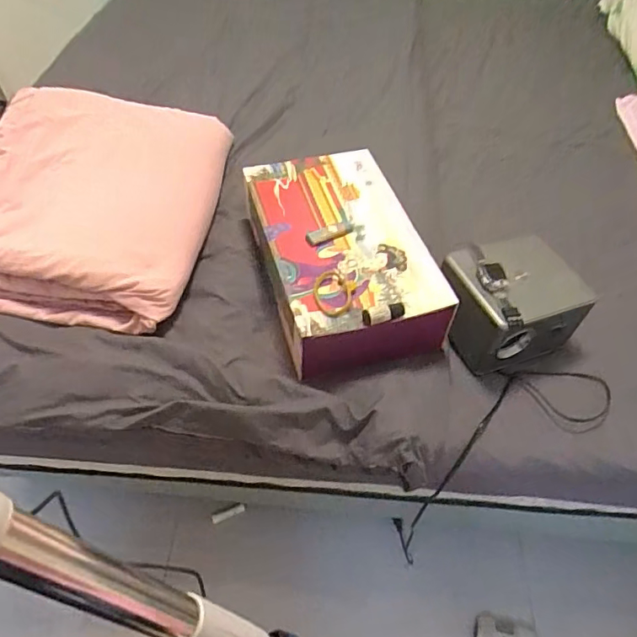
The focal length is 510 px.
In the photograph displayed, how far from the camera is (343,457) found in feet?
2.401

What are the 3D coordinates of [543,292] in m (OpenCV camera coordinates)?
(0.354, -0.041, 0.808)

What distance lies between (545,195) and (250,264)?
799mm

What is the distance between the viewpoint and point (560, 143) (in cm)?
131.1

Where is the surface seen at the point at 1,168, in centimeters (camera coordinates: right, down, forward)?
(-56.1, -26.4, 90.4)

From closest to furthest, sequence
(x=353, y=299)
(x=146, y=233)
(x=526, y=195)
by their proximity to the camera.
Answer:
(x=353, y=299), (x=146, y=233), (x=526, y=195)

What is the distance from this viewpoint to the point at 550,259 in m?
0.836

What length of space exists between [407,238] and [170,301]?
391mm

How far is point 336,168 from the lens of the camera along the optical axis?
94.0cm

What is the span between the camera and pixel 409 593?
121.8 cm

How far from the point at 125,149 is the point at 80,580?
0.907 m

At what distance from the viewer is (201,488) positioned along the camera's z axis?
1.156 m

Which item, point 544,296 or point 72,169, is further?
point 72,169

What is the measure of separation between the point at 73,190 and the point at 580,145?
120.9 centimetres

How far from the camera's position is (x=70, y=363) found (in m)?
0.762

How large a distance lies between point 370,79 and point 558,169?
57.4 centimetres

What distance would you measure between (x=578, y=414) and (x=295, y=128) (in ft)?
3.149

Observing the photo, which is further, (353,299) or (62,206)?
(62,206)

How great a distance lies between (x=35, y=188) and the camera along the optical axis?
0.911 metres

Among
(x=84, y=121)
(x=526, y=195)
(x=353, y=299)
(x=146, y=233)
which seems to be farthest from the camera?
(x=526, y=195)

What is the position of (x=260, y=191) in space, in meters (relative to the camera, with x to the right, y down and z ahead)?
(-0.103, -0.226, 0.912)

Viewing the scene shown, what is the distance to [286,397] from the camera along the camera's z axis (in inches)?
29.28
